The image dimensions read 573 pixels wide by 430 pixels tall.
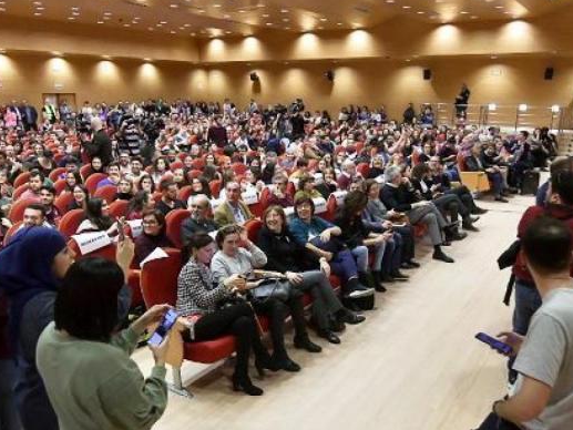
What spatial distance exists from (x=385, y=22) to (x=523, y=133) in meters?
12.5

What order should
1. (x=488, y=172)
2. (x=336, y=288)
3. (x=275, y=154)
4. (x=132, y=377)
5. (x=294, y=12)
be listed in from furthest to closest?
1. (x=294, y=12)
2. (x=275, y=154)
3. (x=488, y=172)
4. (x=336, y=288)
5. (x=132, y=377)

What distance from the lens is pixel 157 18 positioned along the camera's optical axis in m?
20.9

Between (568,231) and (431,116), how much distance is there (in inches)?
789

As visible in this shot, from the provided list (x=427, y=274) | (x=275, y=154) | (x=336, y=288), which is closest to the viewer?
(x=336, y=288)

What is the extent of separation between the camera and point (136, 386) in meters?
1.65

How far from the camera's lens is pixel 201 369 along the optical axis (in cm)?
395

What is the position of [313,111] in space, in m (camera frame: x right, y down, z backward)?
(1.40, -5.28, -27.08)

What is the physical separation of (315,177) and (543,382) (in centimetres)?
512

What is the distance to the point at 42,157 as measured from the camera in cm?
872

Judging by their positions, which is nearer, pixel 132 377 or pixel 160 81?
pixel 132 377

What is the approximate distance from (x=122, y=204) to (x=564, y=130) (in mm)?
17128

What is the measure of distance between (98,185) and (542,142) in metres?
11.0

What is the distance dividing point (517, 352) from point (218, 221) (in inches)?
148

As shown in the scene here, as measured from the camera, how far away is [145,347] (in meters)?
4.31

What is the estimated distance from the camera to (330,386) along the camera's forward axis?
368 cm

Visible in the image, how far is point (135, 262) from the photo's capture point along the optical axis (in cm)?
471

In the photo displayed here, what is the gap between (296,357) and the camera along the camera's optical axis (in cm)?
412

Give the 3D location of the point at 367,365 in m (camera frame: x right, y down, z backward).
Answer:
(0.62, 1.16, -3.96)

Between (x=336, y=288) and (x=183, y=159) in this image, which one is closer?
(x=336, y=288)

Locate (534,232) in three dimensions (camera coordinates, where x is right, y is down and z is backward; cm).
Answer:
(93, 7, -193)

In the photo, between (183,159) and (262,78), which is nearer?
(183,159)

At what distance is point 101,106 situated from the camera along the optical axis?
24460 mm
